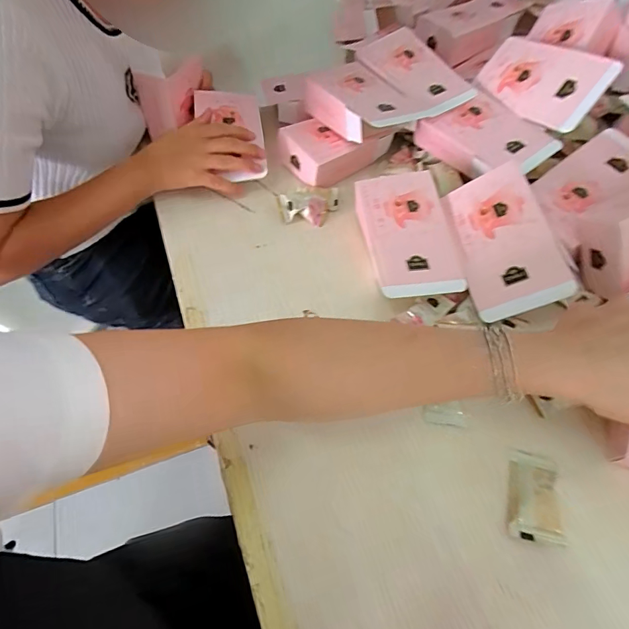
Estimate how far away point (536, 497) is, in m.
0.308
